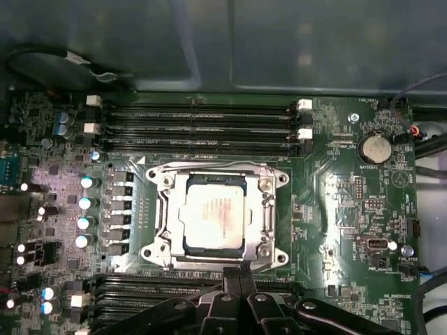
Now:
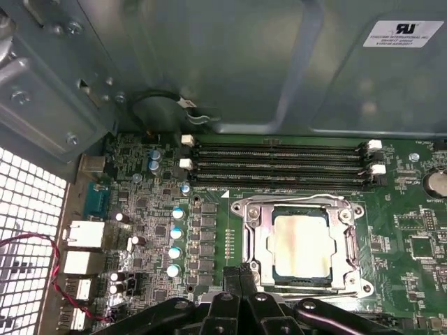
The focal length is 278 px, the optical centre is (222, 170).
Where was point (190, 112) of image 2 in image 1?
[91, 68]
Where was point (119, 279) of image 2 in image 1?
[26, 250]
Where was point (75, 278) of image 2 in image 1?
out of view
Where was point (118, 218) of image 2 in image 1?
[23, 188]
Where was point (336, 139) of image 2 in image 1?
[267, 97]
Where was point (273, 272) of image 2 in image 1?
[183, 243]
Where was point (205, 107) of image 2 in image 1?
[106, 63]
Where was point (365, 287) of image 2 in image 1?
[280, 257]
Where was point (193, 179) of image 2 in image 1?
[101, 146]
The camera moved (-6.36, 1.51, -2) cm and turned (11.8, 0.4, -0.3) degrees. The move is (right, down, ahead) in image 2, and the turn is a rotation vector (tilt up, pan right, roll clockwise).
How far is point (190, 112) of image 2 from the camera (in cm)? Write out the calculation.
Match in image 1: (91, 68)
Lens distortion: small
Without the rotation = (91, 68) rotated by (-11.8, -0.4, 0.3) degrees = (96, 128)
Disparity in x = 96 - 190 = -94 px
Pixels from centre = 96 - 222 = -126 px
Depth = (focal length * move right - pixels from centre * move ahead) / disparity = (278 * (-6.36) - (-126) * (-2)) / (-94) = (-1768.08 - 252) / (-94) = -2020.08 / (-94) = 21.5 cm
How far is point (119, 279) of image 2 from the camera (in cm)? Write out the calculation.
Match in image 1: (26, 250)
Lens distortion: small
Without the rotation = (26, 250) rotated by (-11.8, -0.4, 0.3) degrees = (5, 316)
Disparity in x = 5 - 119 = -114 px
Pixels from centre = 5 - 222 = -217 px
Depth = (focal length * move right - pixels from centre * move ahead) / disparity = (278 * (-6.36) - (-217) * (-2)) / (-114) = (-1768.08 - 434) / (-114) = -2202.08 / (-114) = 19.3 cm
